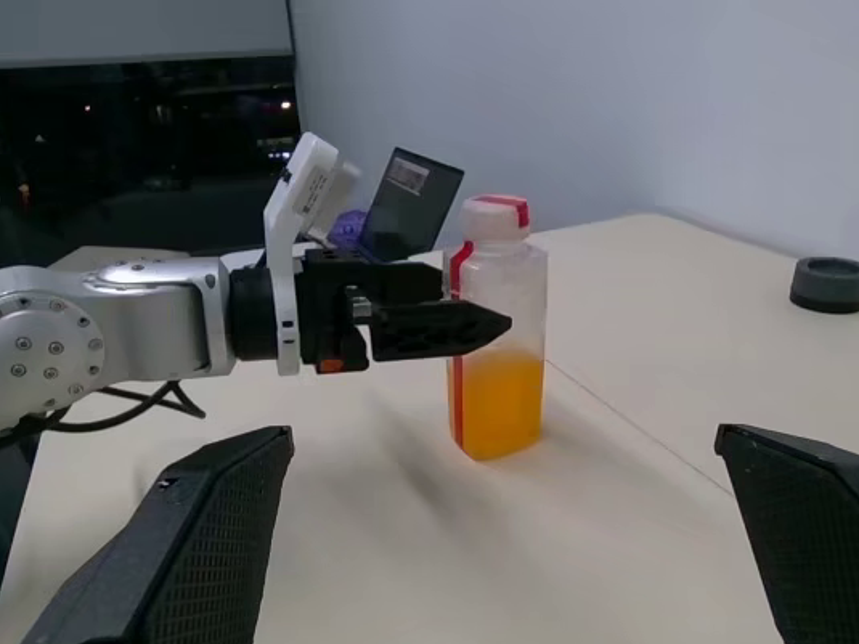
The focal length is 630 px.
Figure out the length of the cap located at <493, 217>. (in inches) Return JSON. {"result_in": 1.4}
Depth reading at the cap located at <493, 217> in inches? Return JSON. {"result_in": 13.0}
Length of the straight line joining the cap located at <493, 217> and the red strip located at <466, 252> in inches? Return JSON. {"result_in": 1.0}
